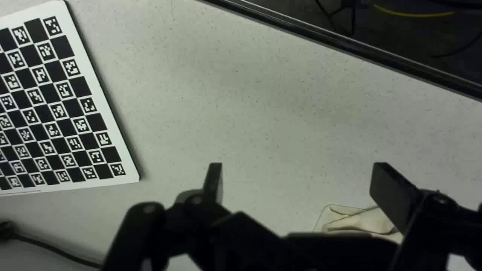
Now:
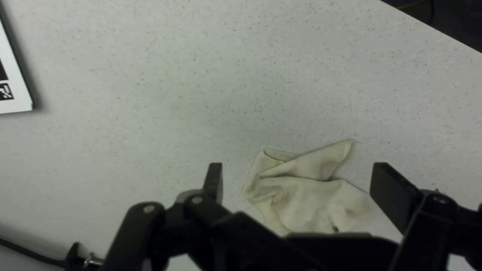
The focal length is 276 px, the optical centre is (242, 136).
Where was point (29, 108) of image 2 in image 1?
[137, 180]
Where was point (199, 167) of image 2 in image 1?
[271, 218]
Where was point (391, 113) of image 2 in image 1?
[449, 175]
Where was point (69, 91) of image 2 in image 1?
[166, 164]
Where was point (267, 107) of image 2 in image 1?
[332, 173]
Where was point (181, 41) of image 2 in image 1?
[256, 126]
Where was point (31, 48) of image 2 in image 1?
[137, 135]
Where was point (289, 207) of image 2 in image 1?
hidden
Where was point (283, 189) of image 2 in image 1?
hidden
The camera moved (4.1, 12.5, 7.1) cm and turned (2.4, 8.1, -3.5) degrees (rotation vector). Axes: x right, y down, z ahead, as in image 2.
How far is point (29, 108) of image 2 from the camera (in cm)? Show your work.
Same point in image 1: (137, 180)
Lens distortion: small
Without the rotation = (137, 180) rotated by (-2.4, -8.1, 3.5) degrees = (85, 187)
Parallax in y = 187 − 108 = 79 px
Pixels from centre = 187 − 136 = 51 px
Depth = (focal length × move down − pixels from centre × move ahead) / parallax = (276 × 12.5 − 51 × 7.1) / 79 = (3450 − 362.1) / 79 = 3087.9 / 79 = 39.1 cm
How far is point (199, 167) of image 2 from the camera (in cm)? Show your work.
Same point in image 1: (271, 218)
Lens distortion: small
Without the rotation = (271, 218) rotated by (-2.4, -8.1, 3.5) degrees = (227, 231)
Parallax in y = 231 − 167 = 64 px
Pixels from centre = 231 − 136 = 95 px
Depth = (focal length × move down − pixels from centre × move ahead) / parallax = (276 × 12.5 − 95 × 7.1) / 64 = (3450 − 674.5) / 64 = 2775.5 / 64 = 43.4 cm
